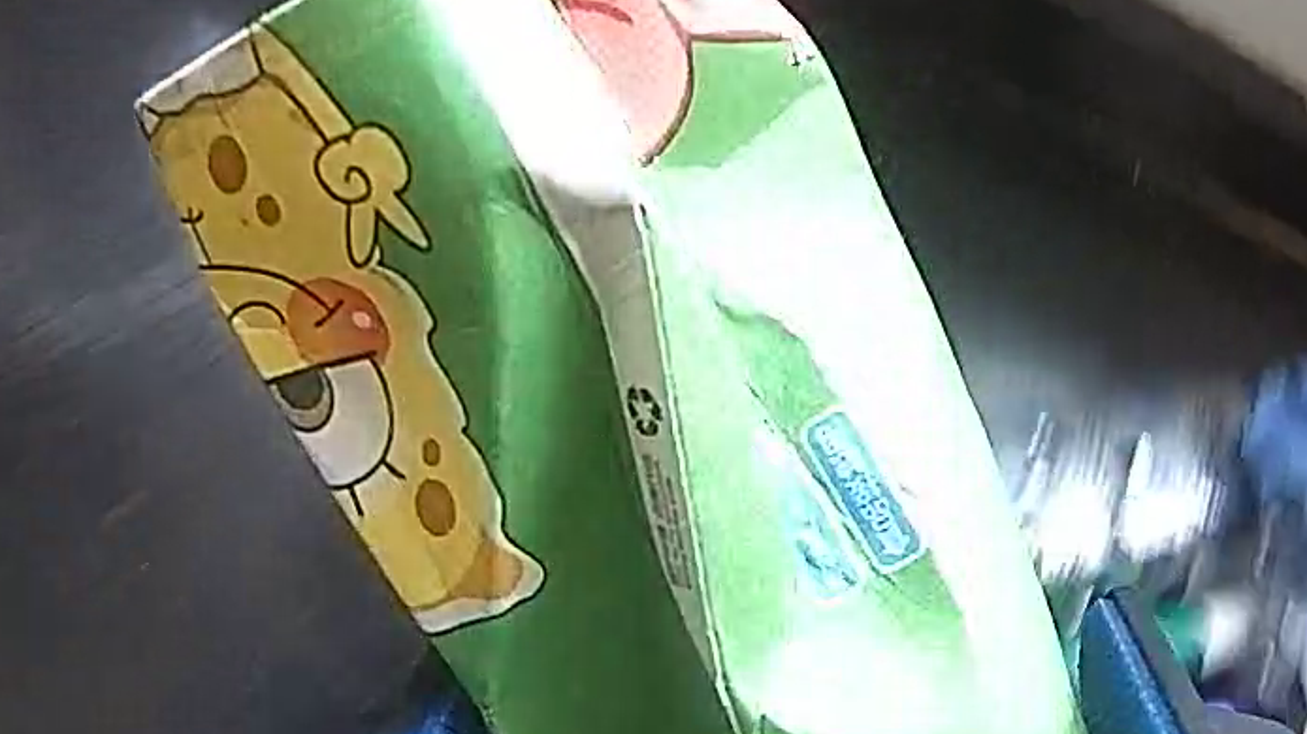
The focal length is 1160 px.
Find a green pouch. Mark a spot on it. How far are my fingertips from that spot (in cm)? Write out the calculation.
Where the fingertips would meet: at (783, 626), depth: about 13.1 cm
Green pouch: at (535, 211), depth: about 7.6 cm
Ahead = object depth - fingertip depth = 7.6 - 13.1 = -5.5 cm
Right of the fingertips: about -1.6 cm
Down from the fingertips: about -4.2 cm
Total distance = sqrt(ahead^2 + right^2 + down^2) = sqrt((-5.5)^2 + (-1.6)^2 + (-4.2)^2) = 7.1 cm
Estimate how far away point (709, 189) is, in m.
0.089
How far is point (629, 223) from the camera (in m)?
0.077
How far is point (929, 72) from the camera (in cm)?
30.3
